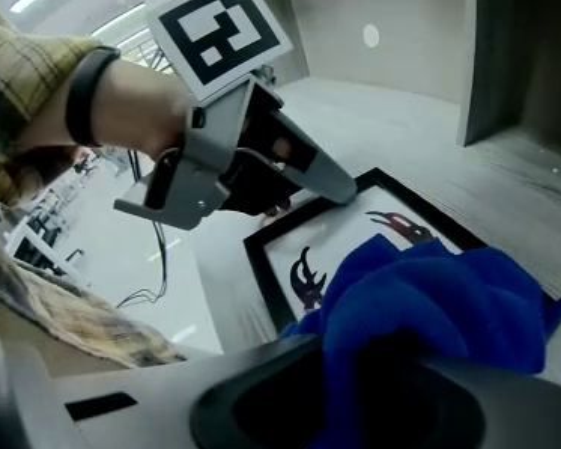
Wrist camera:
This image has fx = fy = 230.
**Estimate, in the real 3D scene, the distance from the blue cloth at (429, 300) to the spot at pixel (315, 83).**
approx. 26.9 inches

